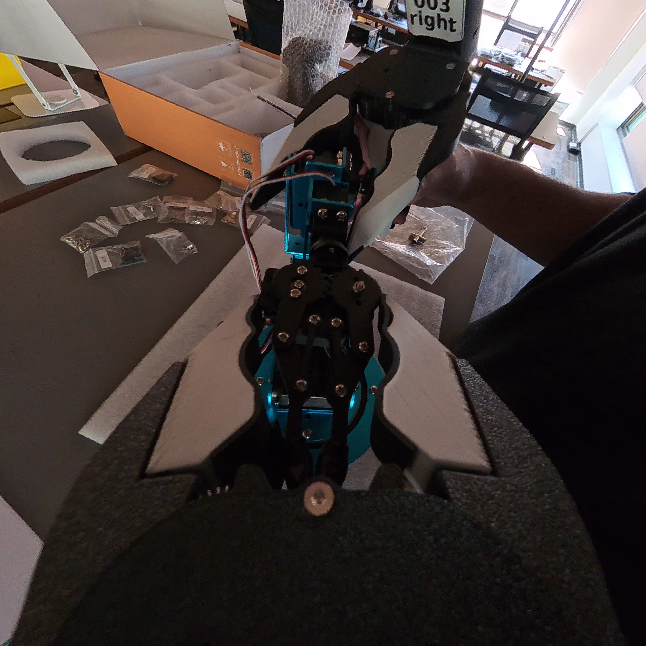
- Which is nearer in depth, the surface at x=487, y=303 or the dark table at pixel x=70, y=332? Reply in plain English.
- In the comparison between the surface at x=487, y=303 and the dark table at pixel x=70, y=332, the closer to the camera is the dark table at pixel x=70, y=332.
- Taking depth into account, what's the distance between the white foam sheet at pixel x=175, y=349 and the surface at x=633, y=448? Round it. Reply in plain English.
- The distance separating the white foam sheet at pixel x=175, y=349 and the surface at x=633, y=448 is roughly 36 centimetres.
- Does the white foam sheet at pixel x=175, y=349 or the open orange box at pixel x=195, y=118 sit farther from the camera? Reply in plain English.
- When the white foam sheet at pixel x=175, y=349 and the open orange box at pixel x=195, y=118 are compared by camera distance, the farther is the open orange box.
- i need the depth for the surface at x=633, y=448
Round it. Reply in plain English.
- The surface at x=633, y=448 has a depth from the camera of 17 centimetres.
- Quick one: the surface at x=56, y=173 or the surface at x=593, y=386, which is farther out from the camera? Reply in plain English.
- Ranking the surface at x=593, y=386 and the surface at x=56, y=173 by depth, the farther comes out as the surface at x=56, y=173.
